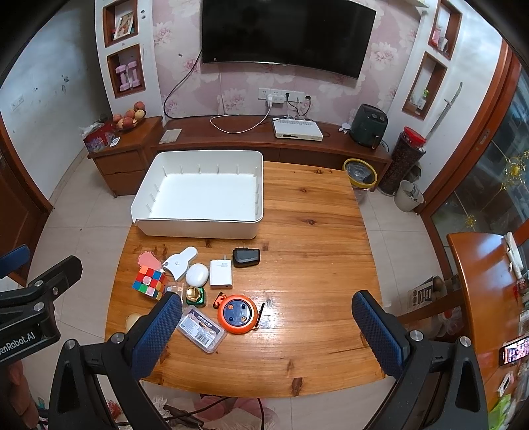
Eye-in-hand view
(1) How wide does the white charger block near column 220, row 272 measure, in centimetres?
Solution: About 4.6 centimetres, judging by the image.
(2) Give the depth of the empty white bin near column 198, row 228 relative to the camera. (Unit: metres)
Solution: The empty white bin near column 198, row 228 sits about 0.416 metres away.
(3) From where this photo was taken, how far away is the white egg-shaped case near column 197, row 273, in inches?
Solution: Somewhere near 15.6 inches.
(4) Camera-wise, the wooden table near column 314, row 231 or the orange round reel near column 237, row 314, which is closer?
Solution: The orange round reel, I think.
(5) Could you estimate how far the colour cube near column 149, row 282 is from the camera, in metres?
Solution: I'd say 0.341 metres.
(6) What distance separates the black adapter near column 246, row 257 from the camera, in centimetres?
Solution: It's 42.6 centimetres away.
